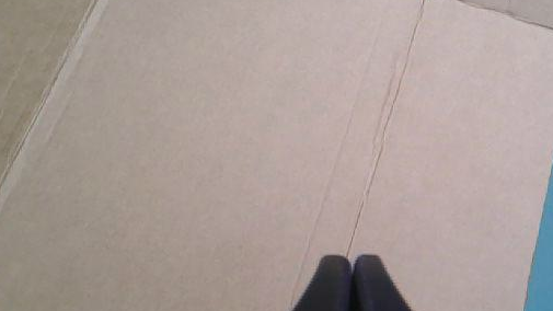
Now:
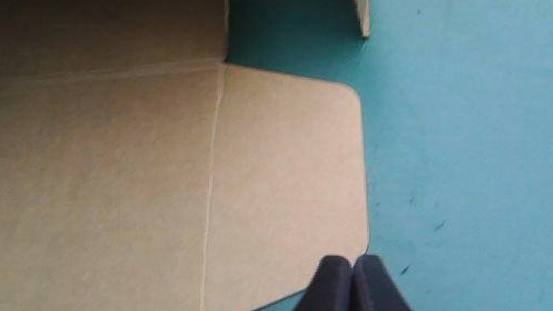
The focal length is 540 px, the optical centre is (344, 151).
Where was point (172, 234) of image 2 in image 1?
[105, 289]
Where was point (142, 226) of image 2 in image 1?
[70, 272]
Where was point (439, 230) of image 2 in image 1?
out of view
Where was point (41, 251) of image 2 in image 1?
out of view
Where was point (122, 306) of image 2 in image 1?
out of view
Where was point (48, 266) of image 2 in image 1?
out of view
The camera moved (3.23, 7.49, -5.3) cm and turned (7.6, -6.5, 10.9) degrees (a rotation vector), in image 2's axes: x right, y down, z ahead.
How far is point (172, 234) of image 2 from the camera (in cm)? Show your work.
Match in image 1: (105, 289)
Lens distortion: small
With the camera's turn undone = (105, 289) rotated by (-7.6, 6.5, -10.9) degrees = (202, 399)
Parallax in y = 399 − 234 = 165 px
Pixels from centre = 399 − 151 = 248 px
Depth = (focal length × move down − pixels from centre × move ahead) ÷ parallax = (540 × 7.49 − 248 × (-5.3)) ÷ 165 = (4044.6 − (-1314.4)) ÷ 165 = 5359 ÷ 165 = 32.5 cm
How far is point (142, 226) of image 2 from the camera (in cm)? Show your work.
Match in image 1: (70, 272)
Lens distortion: small
With the camera's turn undone = (70, 272) rotated by (-7.6, 6.5, -10.9) degrees = (167, 387)
Parallax in y = 387 − 226 = 161 px
Pixels from centre = 387 − 151 = 236 px
Depth = (focal length × move down − pixels from centre × move ahead) ÷ parallax = (540 × 7.49 − 236 × (-5.3)) ÷ 161 = (4044.6 − (-1250.8)) ÷ 161 = 5295.4 ÷ 161 = 32.9 cm
